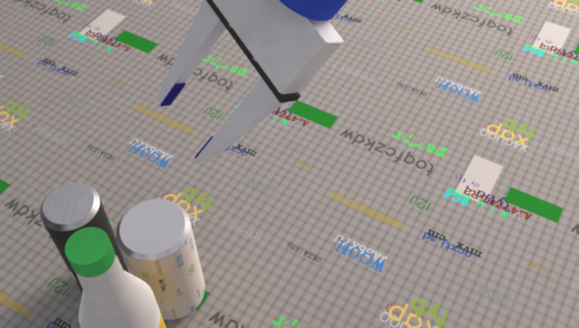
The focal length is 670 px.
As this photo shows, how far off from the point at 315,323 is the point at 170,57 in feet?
1.432

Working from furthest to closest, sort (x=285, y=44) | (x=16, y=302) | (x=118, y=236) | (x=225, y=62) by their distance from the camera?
(x=225, y=62), (x=16, y=302), (x=118, y=236), (x=285, y=44)

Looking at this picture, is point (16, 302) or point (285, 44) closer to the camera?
point (285, 44)

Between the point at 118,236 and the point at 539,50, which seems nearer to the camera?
the point at 118,236

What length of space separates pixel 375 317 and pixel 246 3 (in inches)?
13.58

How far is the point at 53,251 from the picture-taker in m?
0.722

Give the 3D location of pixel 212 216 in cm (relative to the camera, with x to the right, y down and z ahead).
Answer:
(-8.6, 5.8, 74.7)

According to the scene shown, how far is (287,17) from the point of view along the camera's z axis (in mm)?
467

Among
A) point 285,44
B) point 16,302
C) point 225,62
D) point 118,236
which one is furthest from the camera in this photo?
point 225,62

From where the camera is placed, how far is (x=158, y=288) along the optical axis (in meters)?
0.614

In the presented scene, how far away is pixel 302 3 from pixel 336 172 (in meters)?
0.361

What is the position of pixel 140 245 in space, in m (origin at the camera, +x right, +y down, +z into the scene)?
(-0.129, 0.071, 0.581)

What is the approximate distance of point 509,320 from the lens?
2.173 feet

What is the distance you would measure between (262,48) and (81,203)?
0.762ft

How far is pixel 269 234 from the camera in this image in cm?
73.1

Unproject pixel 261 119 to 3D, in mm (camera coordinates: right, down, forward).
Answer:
(-22, -34, 517)

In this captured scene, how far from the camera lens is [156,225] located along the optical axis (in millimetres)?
594

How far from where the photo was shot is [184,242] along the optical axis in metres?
0.587

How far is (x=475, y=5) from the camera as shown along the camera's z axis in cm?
97.3

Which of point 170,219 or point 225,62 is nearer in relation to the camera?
point 170,219

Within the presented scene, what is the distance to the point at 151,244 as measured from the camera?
1.907 feet

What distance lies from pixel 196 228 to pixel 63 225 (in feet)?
0.598

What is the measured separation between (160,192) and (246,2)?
34.1 centimetres
